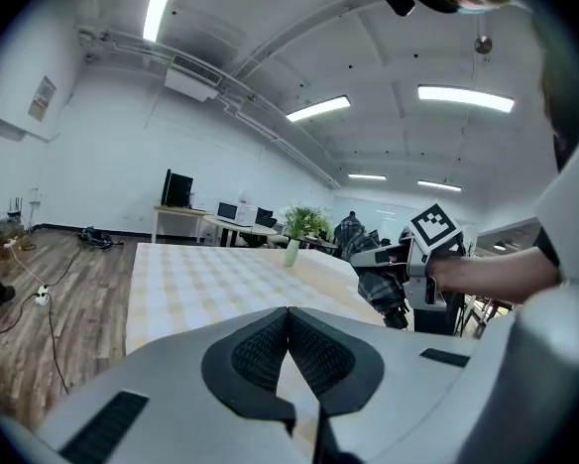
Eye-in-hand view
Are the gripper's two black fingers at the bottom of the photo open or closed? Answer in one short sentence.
The fingers look nearly closed, with their tips together.
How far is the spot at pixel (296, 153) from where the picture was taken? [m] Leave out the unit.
2.89
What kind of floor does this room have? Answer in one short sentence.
The floor has a brown wood-plank look.
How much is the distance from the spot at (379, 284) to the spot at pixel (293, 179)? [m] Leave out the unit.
3.46
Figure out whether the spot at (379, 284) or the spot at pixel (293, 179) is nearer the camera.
spot at (379, 284)
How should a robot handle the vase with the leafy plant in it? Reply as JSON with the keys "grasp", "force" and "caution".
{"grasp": "around the body of the vase, below the leaves", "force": "gentle but firm", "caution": "keep it upright and avoid crushing the leaves"}
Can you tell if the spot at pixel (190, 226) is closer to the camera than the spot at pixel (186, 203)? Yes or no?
no
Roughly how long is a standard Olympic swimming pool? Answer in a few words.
50 metres
